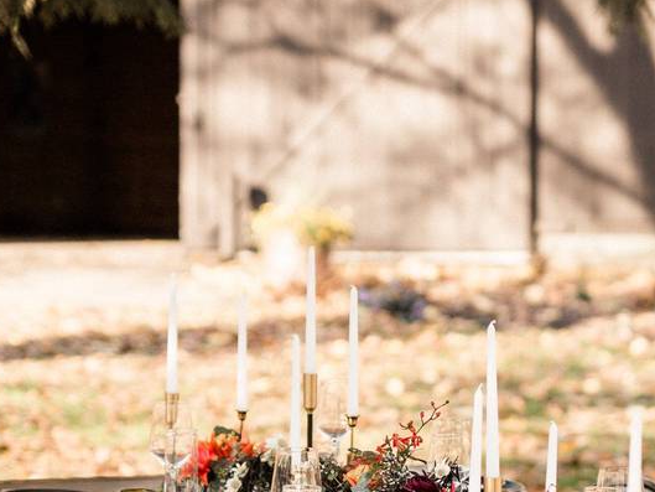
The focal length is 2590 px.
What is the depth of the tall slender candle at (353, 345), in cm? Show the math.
Opposite edges: (353, 286), (353, 419)
Real span ≈ 28.7 cm
Span in pixels = 419 - 286 = 133 px
Distance = focal length * real span / span in pixels = 2590 * 28.7 / 133 = 558.9 cm
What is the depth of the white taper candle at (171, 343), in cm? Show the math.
Opposite edges: (171, 280), (171, 394)
Real span ≈ 25.5 cm
Span in pixels = 394 - 280 = 114 px
Distance = focal length * real span / span in pixels = 2590 * 25.5 / 114 = 579.3 cm
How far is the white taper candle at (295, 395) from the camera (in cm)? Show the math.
Opposite edges: (296, 334), (296, 457)
Real span ≈ 24.5 cm
Span in pixels = 457 - 334 = 123 px
Distance = focal length * real span / span in pixels = 2590 * 24.5 / 123 = 515.9 cm
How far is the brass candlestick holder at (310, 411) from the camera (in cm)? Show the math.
Opposite edges: (310, 372), (310, 448)
Real span ≈ 17.7 cm
Span in pixels = 448 - 372 = 76 px
Distance = focal length * real span / span in pixels = 2590 * 17.7 / 76 = 603.2 cm
